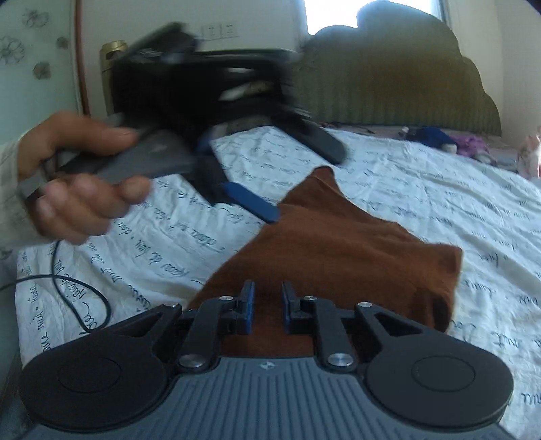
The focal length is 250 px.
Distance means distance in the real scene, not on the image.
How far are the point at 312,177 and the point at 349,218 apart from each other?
0.295ft

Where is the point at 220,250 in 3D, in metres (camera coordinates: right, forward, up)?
(-0.055, 0.299, -0.028)

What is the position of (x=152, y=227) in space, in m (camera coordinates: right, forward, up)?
(-0.173, 0.352, -0.002)

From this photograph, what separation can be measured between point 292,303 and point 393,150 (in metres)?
0.602

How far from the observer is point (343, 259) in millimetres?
205

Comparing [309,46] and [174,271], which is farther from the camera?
[309,46]

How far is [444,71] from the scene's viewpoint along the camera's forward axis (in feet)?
3.495

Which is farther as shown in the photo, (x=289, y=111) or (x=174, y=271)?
(x=174, y=271)

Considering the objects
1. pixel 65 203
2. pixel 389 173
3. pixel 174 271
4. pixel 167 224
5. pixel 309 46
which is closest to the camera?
pixel 65 203

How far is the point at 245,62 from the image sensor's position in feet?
0.369

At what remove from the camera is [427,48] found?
990 millimetres

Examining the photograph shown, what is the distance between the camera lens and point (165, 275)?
258 mm

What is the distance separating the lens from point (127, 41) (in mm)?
851

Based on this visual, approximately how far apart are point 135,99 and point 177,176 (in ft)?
1.245

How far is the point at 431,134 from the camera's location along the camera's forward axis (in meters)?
0.872

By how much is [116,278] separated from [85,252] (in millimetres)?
100

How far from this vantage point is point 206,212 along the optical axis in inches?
15.04

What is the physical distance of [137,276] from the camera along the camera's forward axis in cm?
25.6

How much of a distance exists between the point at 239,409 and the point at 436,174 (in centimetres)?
57.5

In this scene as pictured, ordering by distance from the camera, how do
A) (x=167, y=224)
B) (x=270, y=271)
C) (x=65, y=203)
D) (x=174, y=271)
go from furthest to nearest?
(x=167, y=224), (x=174, y=271), (x=270, y=271), (x=65, y=203)

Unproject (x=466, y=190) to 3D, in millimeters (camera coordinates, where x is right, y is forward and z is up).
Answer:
(395, 383, 72)

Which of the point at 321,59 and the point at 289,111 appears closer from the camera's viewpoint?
the point at 289,111

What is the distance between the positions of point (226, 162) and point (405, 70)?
1242 millimetres
